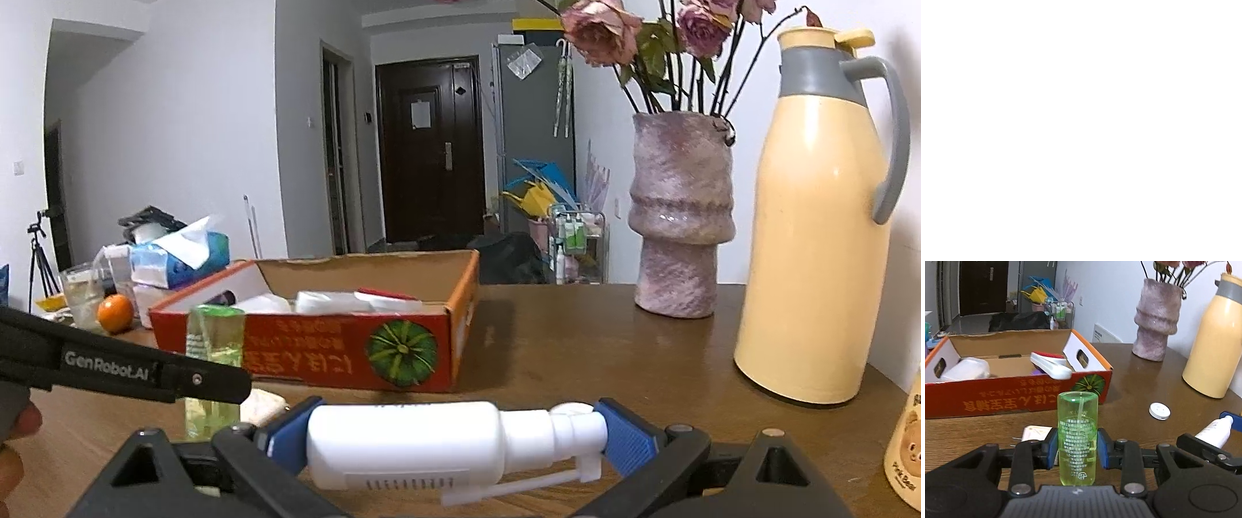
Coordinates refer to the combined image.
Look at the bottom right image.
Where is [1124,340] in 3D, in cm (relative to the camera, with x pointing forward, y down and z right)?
(115.7, -30.1, 25.5)

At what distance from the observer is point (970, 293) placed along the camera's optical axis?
11.328ft

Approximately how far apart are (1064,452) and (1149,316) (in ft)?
1.556

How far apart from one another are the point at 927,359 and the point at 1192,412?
1.731ft

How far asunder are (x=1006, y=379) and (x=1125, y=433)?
0.191m

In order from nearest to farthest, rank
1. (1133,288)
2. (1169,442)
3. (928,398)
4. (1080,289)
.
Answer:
(928,398)
(1169,442)
(1133,288)
(1080,289)

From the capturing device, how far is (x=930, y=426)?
0.229 m

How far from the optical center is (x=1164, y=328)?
0.483 m

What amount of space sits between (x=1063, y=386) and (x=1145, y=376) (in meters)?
0.254

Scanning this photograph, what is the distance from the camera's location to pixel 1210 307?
1.191ft

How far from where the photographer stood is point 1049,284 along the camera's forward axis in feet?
7.168

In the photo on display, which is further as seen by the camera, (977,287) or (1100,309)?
(977,287)

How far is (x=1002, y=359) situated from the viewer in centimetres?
44.5

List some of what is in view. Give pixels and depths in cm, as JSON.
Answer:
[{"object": "box", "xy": [1012, 398], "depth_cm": 27.3}, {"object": "table", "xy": [950, 445], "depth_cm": 21.3}, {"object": "green bottle", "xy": [1077, 432], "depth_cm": 12.9}]

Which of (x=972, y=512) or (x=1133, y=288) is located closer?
(x=972, y=512)

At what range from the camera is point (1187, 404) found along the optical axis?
1.244 feet

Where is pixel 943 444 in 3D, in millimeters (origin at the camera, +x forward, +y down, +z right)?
(212, 78, -195)
